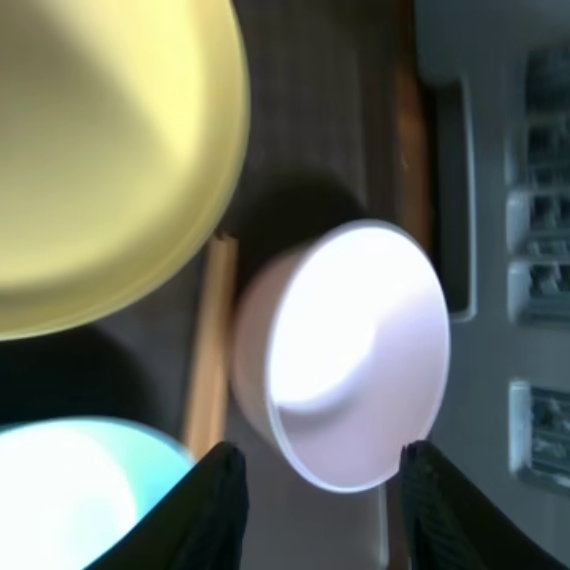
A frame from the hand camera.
What's the horizontal offset of the white bowl at (341, 333) from the tool tip in this view?
0.5 in right

Is the gripper going to be short of the white bowl at (341, 333) even after moving 4 in in the direction it points? (yes/no)
yes

